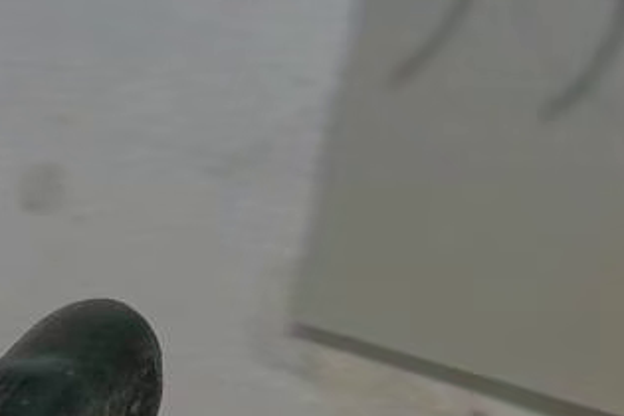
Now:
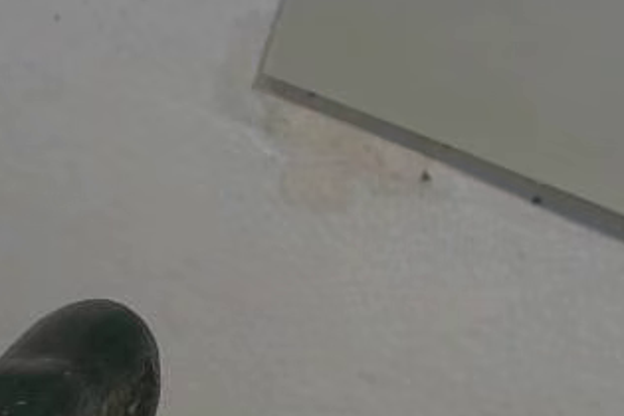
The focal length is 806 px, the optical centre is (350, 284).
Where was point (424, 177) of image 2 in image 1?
[477, 414]
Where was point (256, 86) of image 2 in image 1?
[290, 333]
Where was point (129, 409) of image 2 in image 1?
on the gripper
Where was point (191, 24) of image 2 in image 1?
[217, 278]
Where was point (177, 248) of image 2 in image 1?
out of view
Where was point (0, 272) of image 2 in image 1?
out of view
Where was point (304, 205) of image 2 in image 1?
out of view
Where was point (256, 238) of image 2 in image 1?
out of view
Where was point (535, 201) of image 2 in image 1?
out of view
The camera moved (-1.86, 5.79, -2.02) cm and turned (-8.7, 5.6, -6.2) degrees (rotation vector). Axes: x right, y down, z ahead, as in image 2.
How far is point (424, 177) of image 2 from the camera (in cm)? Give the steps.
Match in image 1: (477, 414)
Lens distortion: small
Without the rotation = (477, 414) rotated by (8.7, -5.6, 6.2) degrees = (388, 298)
Disparity in y = 298 - 177 = 121 px
Pixels from centre = 298 - 284 = 14 px
Depth = (focal length * move down - pixels from centre * move ahead) / disparity = (806 * 5.79 - 14 * (-2.02)) / 121 = (4666.74 - (-28.28)) / 121 = 4695.02 / 121 = 38.8 cm
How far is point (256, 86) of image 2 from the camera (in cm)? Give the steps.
Match in image 1: (290, 333)
Lens distortion: small
Without the rotation = (290, 333) rotated by (8.7, -5.6, 6.2) degrees = (211, 199)
Disparity in y = 199 - 86 = 113 px
Pixels from centre = 199 - 284 = -85 px
Depth = (focal length * move down - pixels from centre * move ahead) / disparity = (806 * 5.79 - (-85) * (-2.02)) / 113 = (4666.74 - 171.7) / 113 = 4495.04 / 113 = 39.8 cm
